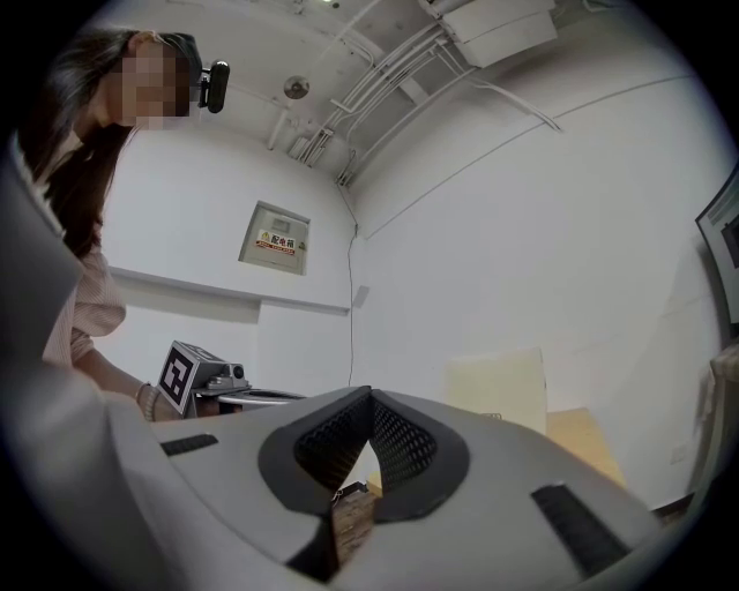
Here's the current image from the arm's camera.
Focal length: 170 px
Question: If I'm looking through this camera, how far away is pixel (424,176)?
Answer: approx. 1133 mm

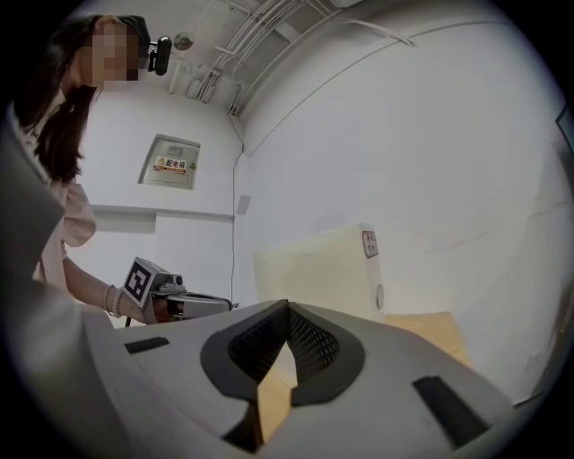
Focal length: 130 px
Question: If I'm looking through this camera, how far away is pixel (237,271)?
Answer: approx. 1121 mm

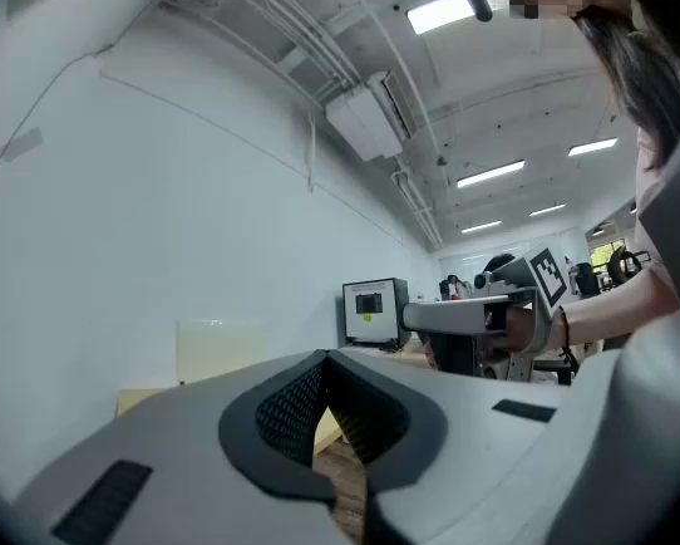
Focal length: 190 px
Question: If I'm looking through this camera, how far away is pixel (188,377)?
Answer: approx. 321 mm

